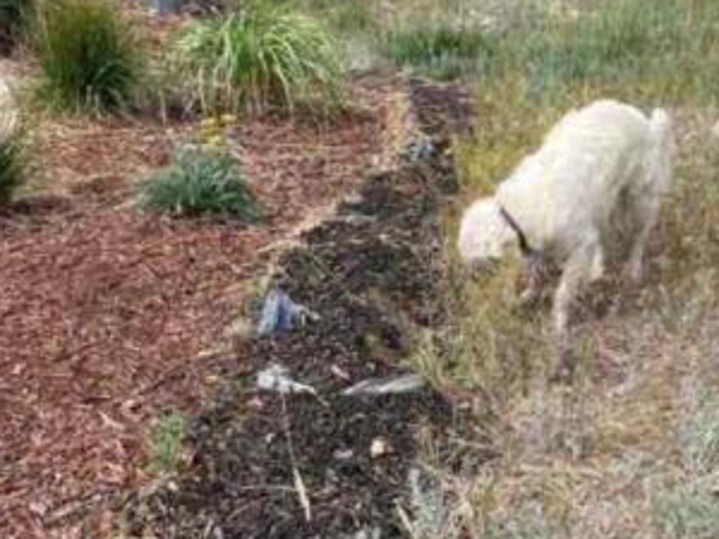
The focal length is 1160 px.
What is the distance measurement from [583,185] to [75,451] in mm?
1684

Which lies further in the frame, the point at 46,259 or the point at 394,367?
the point at 46,259

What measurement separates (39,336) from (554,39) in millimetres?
4689

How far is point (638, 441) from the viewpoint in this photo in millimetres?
3221

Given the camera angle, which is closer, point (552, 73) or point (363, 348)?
point (363, 348)

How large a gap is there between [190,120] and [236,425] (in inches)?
126

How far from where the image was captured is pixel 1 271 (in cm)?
442

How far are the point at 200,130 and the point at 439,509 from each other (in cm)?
347

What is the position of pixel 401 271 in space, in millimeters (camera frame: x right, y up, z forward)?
(159, -9, 4327)

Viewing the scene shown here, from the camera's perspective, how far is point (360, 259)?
4404 millimetres

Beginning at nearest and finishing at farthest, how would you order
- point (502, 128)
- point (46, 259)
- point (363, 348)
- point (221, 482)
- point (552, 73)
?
1. point (221, 482)
2. point (363, 348)
3. point (46, 259)
4. point (502, 128)
5. point (552, 73)

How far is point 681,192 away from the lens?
4.77m

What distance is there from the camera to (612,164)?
3724 millimetres

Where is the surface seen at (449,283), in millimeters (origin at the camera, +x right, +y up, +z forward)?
(323, -52, 4154)

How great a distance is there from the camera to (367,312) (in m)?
4.01

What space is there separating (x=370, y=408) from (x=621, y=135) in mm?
1251

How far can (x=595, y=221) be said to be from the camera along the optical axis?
3.63m

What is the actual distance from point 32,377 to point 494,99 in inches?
131

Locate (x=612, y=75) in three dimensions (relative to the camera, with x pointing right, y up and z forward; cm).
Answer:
(142, 109, 645)

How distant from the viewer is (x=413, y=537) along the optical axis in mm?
2861

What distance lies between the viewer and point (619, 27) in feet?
25.5

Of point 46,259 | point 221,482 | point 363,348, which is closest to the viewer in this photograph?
point 221,482

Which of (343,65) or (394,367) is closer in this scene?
(394,367)
